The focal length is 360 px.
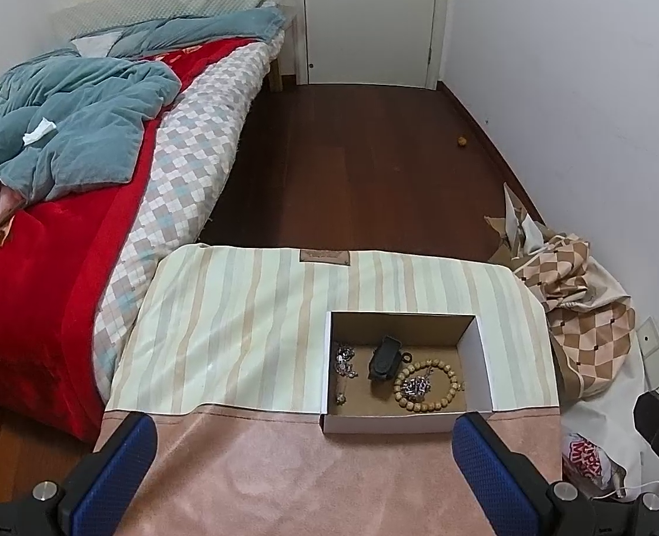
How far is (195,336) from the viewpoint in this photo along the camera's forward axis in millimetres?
439

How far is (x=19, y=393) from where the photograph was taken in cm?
44.4

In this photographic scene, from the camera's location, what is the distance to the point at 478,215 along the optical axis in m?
1.332

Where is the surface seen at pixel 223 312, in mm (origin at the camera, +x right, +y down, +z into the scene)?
(-141, 58, 465)

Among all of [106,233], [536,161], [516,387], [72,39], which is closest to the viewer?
[516,387]

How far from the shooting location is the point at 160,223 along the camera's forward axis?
0.568 m

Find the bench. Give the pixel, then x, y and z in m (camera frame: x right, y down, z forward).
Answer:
[299,498], at (-0.027, 0.236, 0.318)

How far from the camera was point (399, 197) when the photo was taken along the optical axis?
4.509 ft

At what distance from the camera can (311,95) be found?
2.033m

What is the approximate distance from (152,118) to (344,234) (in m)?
0.722

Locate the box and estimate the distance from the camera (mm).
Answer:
(402, 424), 336 mm

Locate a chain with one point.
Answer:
[415,386]

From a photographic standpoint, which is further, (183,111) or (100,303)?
(183,111)

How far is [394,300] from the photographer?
0.489 meters

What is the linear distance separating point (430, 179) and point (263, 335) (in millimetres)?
1242

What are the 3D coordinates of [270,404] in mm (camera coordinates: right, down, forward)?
(-66, 155, 385)

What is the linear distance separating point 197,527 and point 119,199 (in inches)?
21.36

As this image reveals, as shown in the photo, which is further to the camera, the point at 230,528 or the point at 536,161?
the point at 536,161

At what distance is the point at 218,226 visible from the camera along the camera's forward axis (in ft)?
4.071
